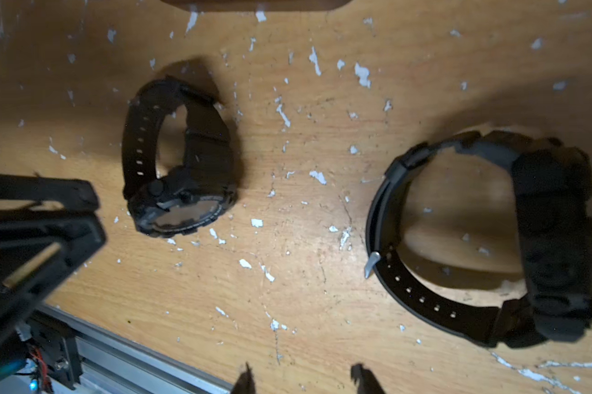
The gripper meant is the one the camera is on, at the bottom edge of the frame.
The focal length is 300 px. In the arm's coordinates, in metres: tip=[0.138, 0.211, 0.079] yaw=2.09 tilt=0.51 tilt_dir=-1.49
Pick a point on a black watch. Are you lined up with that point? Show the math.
Black watch: at (563, 302)
Spot straight below the gripper: (299, 388)
Gap right in the image ≈ 0.065 m
Gap up in the image ≈ 0.032 m
Image right, in the arm's axes = (cos(yaw), sin(yaw)) = (cos(2.09), sin(2.09)) = (-0.496, 0.868)
Image up, in the arm's axes = (-sin(yaw), cos(yaw)) = (-0.868, -0.496)
Move = gap right · image right + gap up · image up = 0.065 · (-0.496, 0.868) + 0.032 · (-0.868, -0.496) = (-0.060, 0.041) m
Goal = tip + move = (0.138, 0.211) + (-0.060, 0.041) = (0.078, 0.252) m
Length of the move = √((-0.060)² + 0.041²) = 0.073 m
Lined up (within 0.02 m)? 0.073 ≥ 0.02, so no
